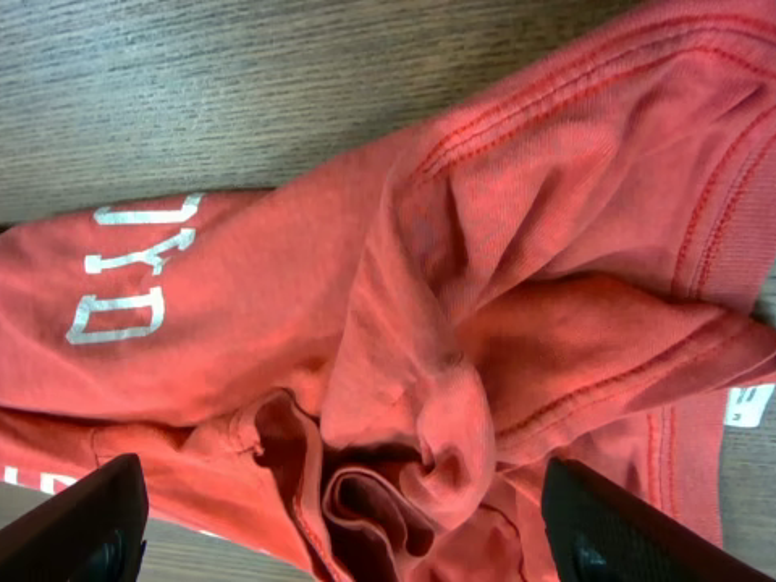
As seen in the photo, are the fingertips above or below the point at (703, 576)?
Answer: Above.
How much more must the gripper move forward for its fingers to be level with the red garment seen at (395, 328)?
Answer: About 5.7 centimeters.
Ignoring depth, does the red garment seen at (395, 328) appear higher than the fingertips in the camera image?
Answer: Yes.
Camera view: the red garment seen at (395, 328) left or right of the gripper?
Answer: Right.
